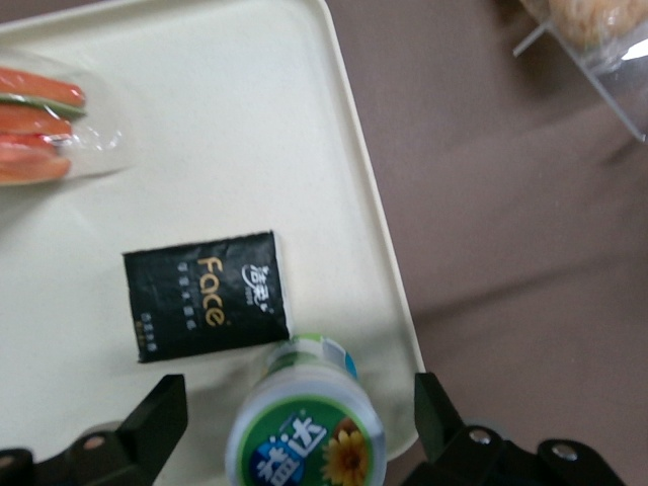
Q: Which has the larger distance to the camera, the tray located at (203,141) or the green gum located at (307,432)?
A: tray
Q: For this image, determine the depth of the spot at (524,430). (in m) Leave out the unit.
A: 0.22
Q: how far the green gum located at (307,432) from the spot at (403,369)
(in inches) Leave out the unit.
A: 4
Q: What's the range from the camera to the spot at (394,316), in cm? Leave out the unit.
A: 21
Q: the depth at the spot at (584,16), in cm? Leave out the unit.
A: 17
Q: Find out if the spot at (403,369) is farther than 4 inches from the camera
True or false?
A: true
